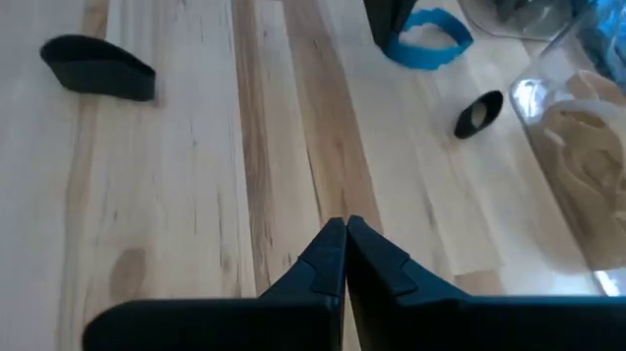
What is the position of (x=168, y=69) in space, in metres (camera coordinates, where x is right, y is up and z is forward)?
(-0.102, 0.075, 0.226)

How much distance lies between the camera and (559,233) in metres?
0.25

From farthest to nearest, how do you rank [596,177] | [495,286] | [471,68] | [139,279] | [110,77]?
[471,68]
[596,177]
[495,286]
[110,77]
[139,279]

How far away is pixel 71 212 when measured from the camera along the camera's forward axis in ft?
0.57

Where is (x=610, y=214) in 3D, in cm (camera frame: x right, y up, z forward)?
(22.2, -2.9, 23.2)

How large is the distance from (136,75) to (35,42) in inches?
3.07

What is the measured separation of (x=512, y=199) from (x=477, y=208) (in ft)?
0.12

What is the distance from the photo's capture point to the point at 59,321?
0.15 m

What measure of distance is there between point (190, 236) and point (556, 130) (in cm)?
30.3

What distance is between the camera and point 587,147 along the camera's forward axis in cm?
25.2

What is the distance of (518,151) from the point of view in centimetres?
27.8

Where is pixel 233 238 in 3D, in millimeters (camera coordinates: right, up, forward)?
(-47, -37, 190)

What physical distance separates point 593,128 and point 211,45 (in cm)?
30.0

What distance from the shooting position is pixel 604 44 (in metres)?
0.24

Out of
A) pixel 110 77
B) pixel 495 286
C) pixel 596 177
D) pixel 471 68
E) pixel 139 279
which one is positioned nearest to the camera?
pixel 139 279

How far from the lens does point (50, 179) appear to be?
17.8cm

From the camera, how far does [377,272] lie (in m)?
0.07

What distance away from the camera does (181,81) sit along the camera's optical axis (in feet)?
0.73

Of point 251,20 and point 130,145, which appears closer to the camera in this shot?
point 130,145

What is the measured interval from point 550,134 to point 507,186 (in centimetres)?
6.9

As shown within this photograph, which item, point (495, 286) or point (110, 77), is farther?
point (495, 286)

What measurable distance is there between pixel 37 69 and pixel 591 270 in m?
0.42

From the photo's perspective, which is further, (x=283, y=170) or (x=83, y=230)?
(x=283, y=170)
